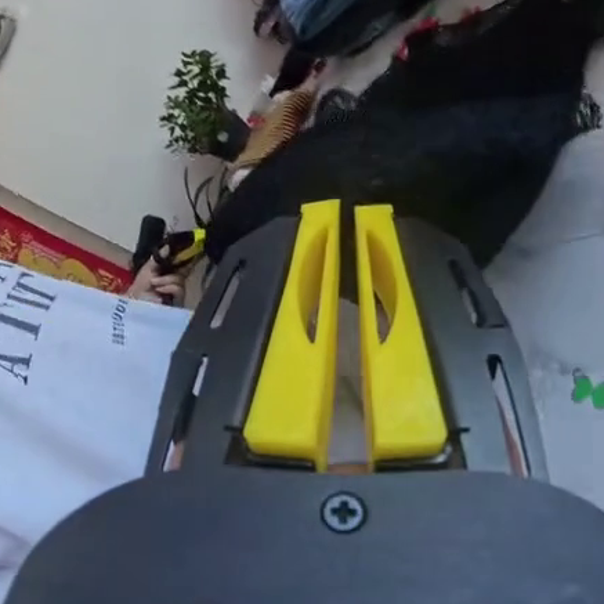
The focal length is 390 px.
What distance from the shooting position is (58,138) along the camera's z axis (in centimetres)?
168.6

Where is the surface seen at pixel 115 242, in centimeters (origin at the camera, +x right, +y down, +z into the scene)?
(-104.3, -29.1, 202.7)

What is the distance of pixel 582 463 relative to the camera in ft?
0.809

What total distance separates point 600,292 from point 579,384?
8.1cm

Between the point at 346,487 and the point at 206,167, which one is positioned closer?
the point at 346,487

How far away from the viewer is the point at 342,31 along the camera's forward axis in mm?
916

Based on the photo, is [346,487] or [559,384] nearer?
[346,487]

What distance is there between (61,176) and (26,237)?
53.2 cm

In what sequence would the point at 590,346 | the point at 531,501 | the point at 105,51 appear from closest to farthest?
the point at 531,501 < the point at 590,346 < the point at 105,51

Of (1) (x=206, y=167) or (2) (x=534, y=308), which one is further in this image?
(1) (x=206, y=167)

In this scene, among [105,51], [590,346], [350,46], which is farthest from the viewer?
[105,51]

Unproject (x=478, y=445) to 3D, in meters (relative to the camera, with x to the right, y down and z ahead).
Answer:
(0.030, 0.026, 0.062)

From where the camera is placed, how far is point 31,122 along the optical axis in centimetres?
160.2

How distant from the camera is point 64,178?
1.796 meters

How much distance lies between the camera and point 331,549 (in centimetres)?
4.9

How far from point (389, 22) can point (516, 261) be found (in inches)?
34.72

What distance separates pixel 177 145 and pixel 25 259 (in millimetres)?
1343

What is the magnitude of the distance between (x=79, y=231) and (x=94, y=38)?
108.5 cm

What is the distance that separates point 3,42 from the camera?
133.1 cm

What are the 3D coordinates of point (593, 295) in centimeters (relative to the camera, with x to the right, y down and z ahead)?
(24.9, 0.6, 28.0)

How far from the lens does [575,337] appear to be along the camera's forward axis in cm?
28.5

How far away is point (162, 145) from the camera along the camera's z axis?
1836mm

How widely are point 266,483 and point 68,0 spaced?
2.274 m
